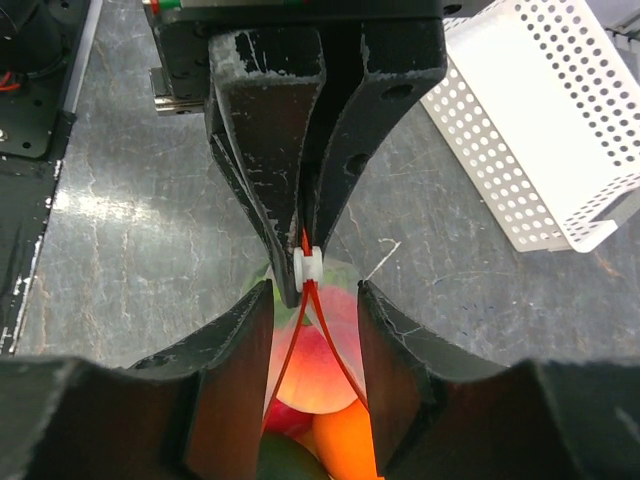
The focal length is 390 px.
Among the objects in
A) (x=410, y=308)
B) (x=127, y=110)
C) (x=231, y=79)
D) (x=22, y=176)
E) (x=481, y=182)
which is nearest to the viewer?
(x=231, y=79)

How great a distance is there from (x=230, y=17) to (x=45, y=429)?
0.070 metres

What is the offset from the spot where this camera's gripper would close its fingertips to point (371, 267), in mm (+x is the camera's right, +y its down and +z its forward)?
(55, 10, 256)

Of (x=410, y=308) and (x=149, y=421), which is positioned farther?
(x=410, y=308)

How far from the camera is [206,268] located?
36.1cm

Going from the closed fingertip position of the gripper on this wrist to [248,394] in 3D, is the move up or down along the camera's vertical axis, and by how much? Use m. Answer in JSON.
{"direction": "down", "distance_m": 0.020}

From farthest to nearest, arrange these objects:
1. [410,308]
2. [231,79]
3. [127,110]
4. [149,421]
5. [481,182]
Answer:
[481,182], [410,308], [127,110], [231,79], [149,421]

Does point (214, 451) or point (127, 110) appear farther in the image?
point (127, 110)

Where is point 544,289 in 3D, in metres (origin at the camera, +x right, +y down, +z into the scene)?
(0.268, 0.057, 0.461)

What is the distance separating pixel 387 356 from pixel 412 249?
346 millimetres

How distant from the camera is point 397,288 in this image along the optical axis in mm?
410

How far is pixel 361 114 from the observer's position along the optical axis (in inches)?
3.71

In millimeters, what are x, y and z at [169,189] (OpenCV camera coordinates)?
(-140, -48, 364)

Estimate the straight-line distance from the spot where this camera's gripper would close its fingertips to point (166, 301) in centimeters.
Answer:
24.3

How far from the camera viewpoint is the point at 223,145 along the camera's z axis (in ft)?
0.461

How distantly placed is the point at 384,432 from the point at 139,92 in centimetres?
38.5

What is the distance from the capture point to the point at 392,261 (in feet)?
1.356

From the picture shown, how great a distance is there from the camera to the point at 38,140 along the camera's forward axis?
0.333 meters

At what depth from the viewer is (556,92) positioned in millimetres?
507

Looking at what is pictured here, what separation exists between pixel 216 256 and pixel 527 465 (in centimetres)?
35.0

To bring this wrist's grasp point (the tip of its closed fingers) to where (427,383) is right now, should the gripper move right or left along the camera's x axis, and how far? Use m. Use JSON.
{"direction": "right", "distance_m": 0.018}

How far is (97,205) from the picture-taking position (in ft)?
1.132

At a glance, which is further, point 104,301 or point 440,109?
point 440,109

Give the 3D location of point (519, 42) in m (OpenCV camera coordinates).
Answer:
(0.261, -0.260, 0.505)

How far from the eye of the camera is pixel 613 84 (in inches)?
17.86

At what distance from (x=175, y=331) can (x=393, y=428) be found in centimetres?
30.6

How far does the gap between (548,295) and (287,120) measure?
0.476 metres
